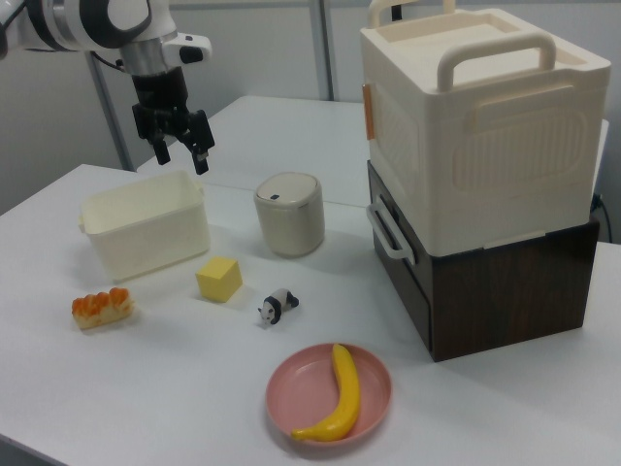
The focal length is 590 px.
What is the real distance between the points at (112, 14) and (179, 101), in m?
0.181
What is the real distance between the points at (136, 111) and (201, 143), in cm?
14.0
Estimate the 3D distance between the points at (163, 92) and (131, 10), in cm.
13.9
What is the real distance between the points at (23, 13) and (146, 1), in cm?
15.3
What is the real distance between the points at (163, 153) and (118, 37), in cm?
26.4
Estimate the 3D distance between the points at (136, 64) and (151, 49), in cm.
3.3
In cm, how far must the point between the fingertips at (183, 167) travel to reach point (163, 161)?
4.4
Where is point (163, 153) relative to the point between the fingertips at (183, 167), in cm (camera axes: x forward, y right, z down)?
1.5, -3.7, -2.4
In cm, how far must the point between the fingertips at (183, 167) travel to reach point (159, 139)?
6.2
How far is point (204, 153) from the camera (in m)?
0.926
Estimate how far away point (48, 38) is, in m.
0.762
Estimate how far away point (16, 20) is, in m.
0.752
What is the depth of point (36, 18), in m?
0.747
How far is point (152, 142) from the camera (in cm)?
96.6
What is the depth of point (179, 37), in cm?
85.5
